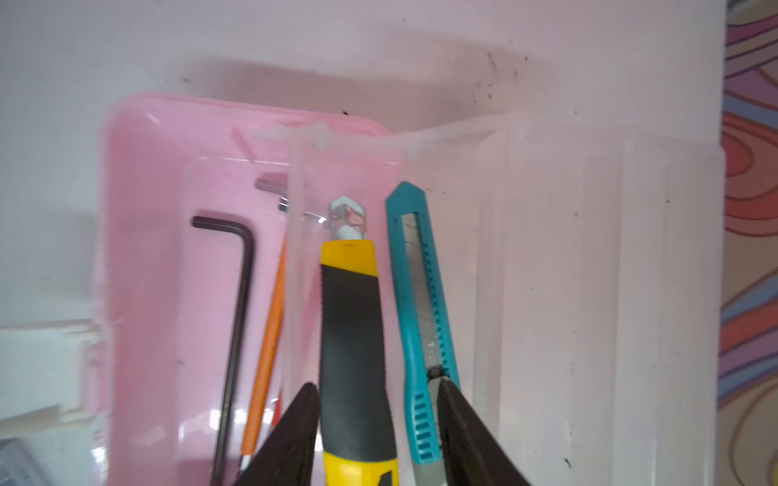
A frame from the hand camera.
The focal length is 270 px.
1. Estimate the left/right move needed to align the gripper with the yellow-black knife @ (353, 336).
0.9 cm to the left
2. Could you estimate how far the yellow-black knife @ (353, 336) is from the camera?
about 13.9 cm
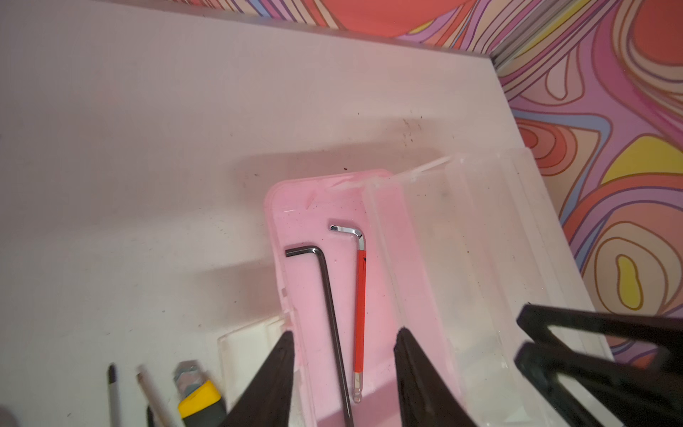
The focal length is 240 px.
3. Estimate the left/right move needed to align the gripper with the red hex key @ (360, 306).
2.3 cm to the right
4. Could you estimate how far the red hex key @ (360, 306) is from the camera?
about 28.9 cm
